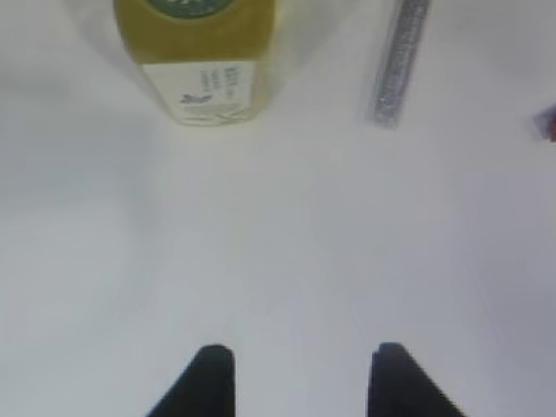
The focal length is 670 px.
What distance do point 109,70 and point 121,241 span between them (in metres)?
0.10

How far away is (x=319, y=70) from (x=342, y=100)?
22 millimetres

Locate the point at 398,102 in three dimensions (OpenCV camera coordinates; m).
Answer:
(0.069, -0.060, 0.381)

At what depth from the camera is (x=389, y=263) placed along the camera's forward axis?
37.4 cm

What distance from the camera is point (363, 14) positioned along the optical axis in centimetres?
38.5

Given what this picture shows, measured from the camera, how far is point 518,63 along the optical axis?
38.5 cm

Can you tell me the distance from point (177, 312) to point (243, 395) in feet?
0.19

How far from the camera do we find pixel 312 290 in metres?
0.37

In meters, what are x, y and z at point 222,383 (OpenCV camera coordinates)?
(-0.008, 0.027, 0.102)

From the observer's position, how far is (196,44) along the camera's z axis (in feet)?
0.80

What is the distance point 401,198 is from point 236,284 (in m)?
0.10

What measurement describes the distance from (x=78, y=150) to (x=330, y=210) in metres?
0.14

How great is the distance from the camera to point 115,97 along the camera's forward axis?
1.235ft

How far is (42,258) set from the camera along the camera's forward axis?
1.209 feet

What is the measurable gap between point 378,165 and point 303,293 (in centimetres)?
8.4

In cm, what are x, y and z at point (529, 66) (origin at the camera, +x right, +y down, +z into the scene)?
(14.4, -8.2, 38.6)

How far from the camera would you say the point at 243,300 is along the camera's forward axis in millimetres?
371

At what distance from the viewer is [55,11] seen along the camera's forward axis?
1.242 feet
